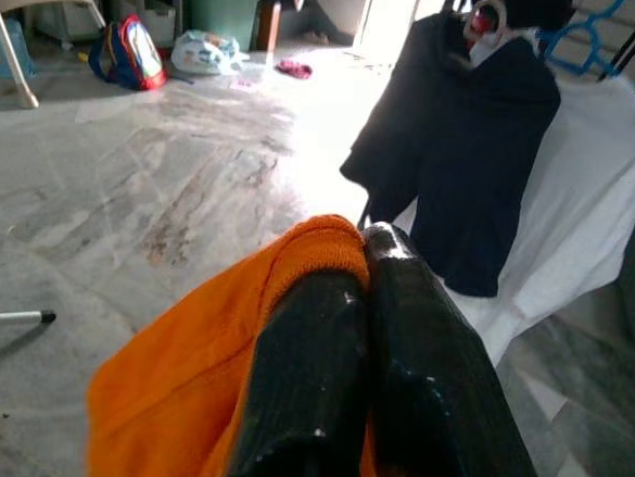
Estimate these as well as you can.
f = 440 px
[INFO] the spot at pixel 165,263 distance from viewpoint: 1146 millimetres
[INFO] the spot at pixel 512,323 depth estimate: 765 millimetres
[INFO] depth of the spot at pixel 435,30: 798 millimetres
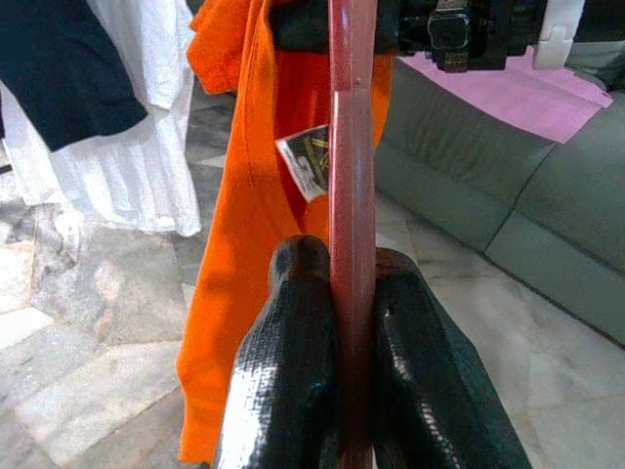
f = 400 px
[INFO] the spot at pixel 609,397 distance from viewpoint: 870 millimetres
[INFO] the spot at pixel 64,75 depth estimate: 644 millimetres
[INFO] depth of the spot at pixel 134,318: 841 millimetres
